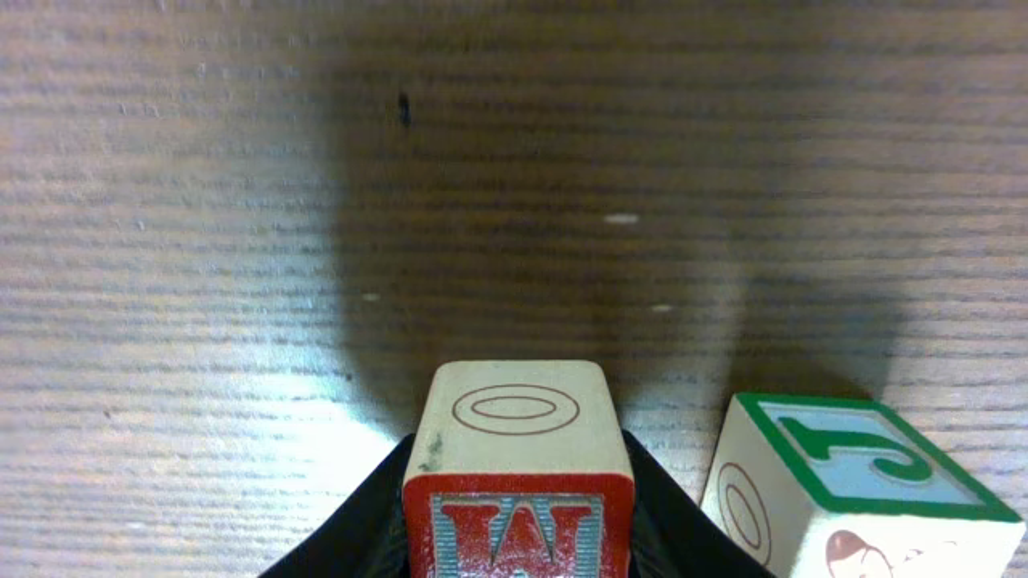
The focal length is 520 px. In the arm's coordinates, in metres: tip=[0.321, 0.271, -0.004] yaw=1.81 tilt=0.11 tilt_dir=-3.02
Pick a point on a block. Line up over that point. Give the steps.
Block: pixel (519, 484)
Spot straight below the gripper: (508, 455)
Gap right in the image: about 0.002 m
Gap up in the image: about 0.016 m (measured in the arm's xy plane; from this camera angle, the point appears below the landing spot)
Image right, in the arm's axes = (cos(yaw), sin(yaw)) = (cos(1.81), sin(1.81)) = (-0.237, 0.972)
Image up, in the arm's axes = (-sin(yaw), cos(yaw)) = (-0.972, -0.237)
Move = gap right * image right + gap up * image up = 0.002 * (-0.237, 0.972) + 0.016 * (-0.972, -0.237) = (-0.016, -0.002) m
Target = tip + move = (0.321, 0.271) + (-0.016, -0.002) = (0.305, 0.269) m
Distance to move = sqrt((-0.016)^2 + (-0.002)^2) = 0.016 m
Already lined up (within 0.02 m)? 0.016 < 0.02, so yes
